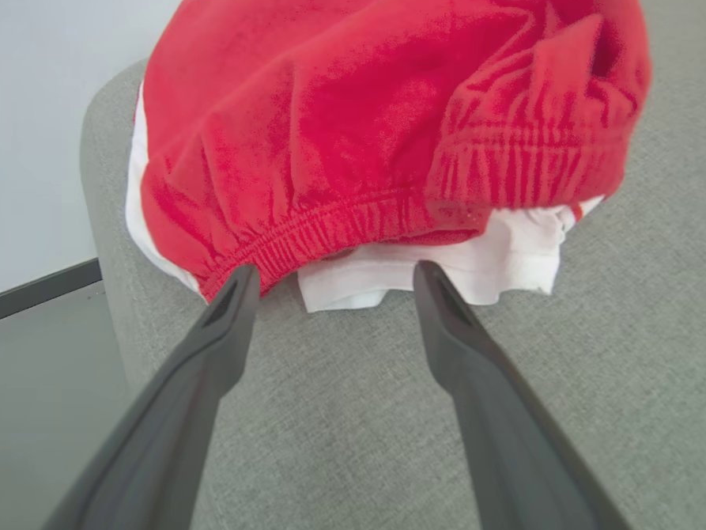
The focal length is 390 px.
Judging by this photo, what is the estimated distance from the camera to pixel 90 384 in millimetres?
428

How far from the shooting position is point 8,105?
0.355 meters

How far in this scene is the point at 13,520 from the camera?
0.348 m

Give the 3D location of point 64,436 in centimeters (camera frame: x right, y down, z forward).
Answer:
(-31.4, 18.8, 39.5)

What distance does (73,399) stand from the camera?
0.416 m

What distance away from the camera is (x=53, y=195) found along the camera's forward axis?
44.8 centimetres

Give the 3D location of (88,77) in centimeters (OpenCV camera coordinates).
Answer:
(-27.4, -19.5, 37.5)

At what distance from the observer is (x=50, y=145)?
0.409 meters

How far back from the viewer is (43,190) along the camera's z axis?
443mm

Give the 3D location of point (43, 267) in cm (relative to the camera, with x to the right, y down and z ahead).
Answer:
(-42.0, 0.4, 48.9)

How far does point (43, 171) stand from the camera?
427 millimetres

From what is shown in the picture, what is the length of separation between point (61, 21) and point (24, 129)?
12.9 cm

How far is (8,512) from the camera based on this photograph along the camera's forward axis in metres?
0.350
